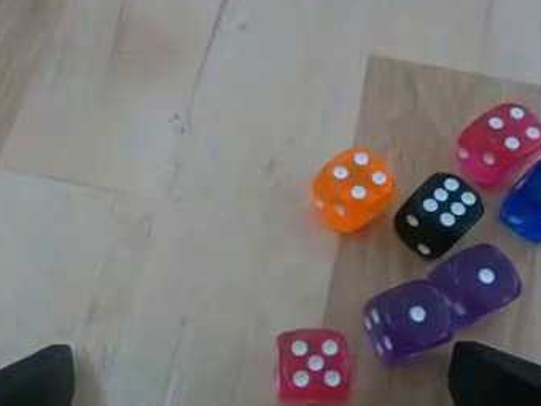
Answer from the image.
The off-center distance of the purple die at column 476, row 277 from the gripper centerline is 4.1 cm to the right.
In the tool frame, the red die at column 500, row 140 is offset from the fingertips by 5.3 cm to the right, 4.4 cm up and 2.3 cm forward.
